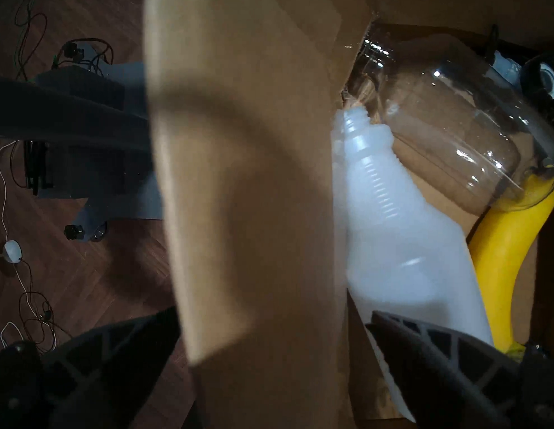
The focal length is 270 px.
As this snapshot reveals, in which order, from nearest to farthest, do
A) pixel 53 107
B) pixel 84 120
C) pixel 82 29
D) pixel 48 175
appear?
pixel 53 107 < pixel 84 120 < pixel 48 175 < pixel 82 29

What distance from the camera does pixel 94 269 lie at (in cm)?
110.5

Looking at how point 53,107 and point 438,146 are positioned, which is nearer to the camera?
point 438,146

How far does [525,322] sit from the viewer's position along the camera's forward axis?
0.186 meters

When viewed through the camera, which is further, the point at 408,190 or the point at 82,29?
the point at 82,29

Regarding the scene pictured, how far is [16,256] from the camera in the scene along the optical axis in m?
1.131

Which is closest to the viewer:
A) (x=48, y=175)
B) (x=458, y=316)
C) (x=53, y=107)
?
(x=458, y=316)

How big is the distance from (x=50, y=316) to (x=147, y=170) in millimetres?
983

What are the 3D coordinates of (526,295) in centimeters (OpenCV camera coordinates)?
(20.2, 6.2, 18.5)

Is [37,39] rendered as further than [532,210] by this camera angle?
Yes

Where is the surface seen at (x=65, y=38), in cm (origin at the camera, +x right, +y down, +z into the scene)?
(-90.9, -77.5, 99.5)

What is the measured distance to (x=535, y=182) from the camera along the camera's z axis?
0.137 meters

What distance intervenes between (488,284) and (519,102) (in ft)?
0.369

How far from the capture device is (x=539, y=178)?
0.135 m

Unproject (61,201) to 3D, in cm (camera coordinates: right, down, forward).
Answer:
(-92.7, -6.5, 107.6)

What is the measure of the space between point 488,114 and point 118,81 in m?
1.102

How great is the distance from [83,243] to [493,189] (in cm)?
135.4

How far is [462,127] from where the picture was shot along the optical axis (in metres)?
0.147

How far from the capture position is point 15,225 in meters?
1.124

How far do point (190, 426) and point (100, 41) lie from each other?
133.0cm

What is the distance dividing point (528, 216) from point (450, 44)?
11.6cm

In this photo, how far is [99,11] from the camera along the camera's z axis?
96.9 cm

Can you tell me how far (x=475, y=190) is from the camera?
162 mm
